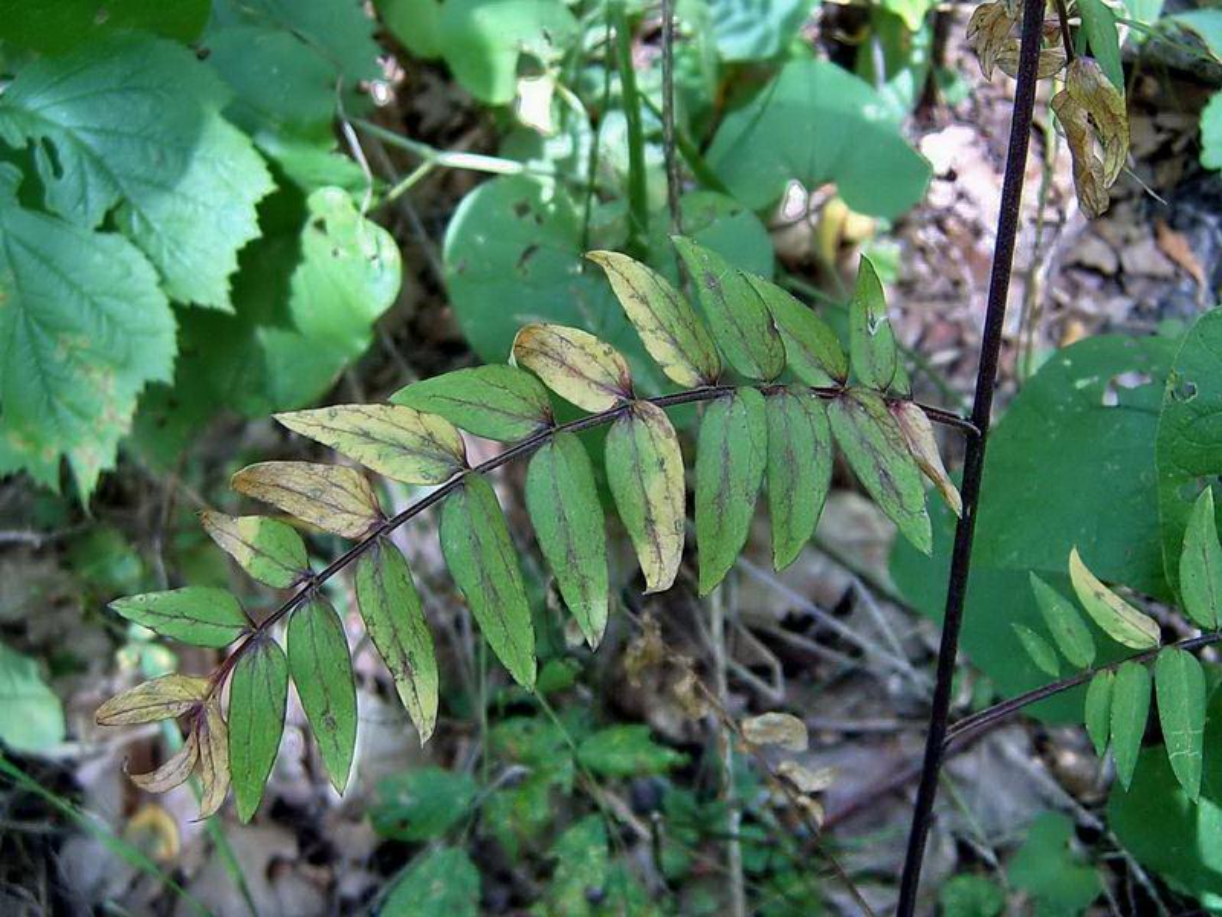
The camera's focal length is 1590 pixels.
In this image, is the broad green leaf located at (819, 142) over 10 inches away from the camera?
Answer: yep
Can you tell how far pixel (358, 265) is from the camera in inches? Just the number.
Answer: 15.0
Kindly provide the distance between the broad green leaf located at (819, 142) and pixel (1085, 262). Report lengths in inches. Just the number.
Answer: 3.5
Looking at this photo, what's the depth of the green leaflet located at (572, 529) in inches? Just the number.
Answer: 9.6
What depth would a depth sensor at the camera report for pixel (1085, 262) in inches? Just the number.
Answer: 16.7
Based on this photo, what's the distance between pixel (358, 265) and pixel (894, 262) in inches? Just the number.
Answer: 5.9
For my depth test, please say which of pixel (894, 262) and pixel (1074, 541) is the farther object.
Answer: pixel (894, 262)
